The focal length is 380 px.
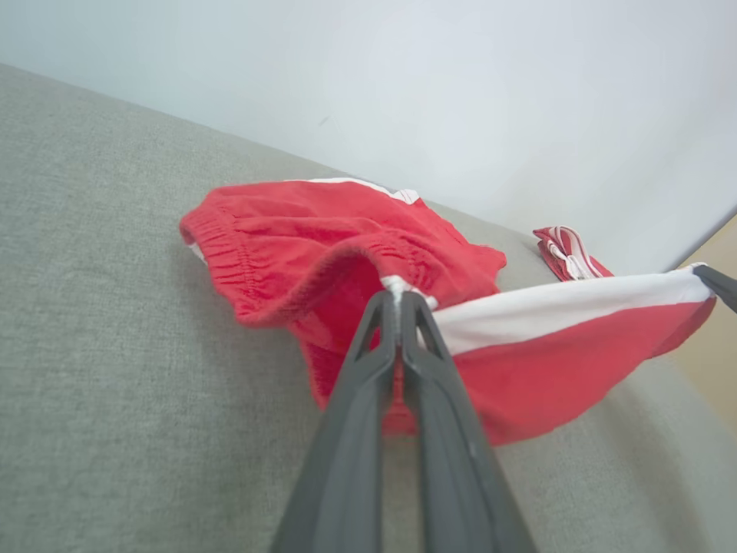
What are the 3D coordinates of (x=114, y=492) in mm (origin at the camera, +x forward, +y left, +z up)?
(129, 91, -77)

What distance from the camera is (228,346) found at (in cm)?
19.0

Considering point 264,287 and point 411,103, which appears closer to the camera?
point 264,287

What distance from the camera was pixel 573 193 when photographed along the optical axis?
858mm

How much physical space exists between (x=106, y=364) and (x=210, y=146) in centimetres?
24.4

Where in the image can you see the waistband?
[399,295]

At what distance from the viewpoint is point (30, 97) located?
0.271m

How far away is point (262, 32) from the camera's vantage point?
504 mm

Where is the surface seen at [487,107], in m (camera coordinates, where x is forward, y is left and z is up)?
(0.663, -0.210, 0.298)

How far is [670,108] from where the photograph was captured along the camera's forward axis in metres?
0.773

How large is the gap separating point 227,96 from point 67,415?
51.0 centimetres

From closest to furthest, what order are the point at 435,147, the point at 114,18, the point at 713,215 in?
the point at 114,18, the point at 435,147, the point at 713,215

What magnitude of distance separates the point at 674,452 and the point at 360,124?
59.5 cm

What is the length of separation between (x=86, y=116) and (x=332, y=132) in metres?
0.380

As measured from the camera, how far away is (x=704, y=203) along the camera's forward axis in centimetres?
103.0

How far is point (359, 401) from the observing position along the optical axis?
0.230ft

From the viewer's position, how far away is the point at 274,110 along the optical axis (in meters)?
0.568

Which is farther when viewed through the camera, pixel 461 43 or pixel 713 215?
pixel 713 215
